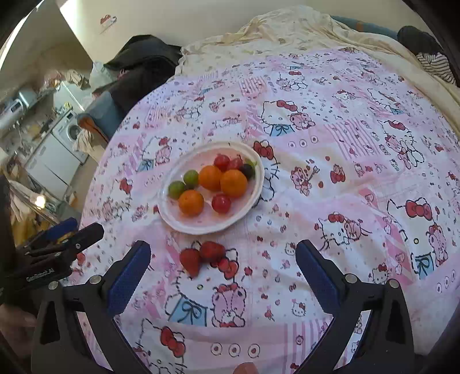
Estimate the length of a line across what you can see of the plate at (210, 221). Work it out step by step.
True size ~ 19.7 cm
Edges: (161, 216), (260, 159)
Size in pixels = sqrt((260 - 161)**2 + (216 - 159)**2) = 114 px
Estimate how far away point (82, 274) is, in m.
0.25
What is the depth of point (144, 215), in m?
0.33
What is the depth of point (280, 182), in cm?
27.9
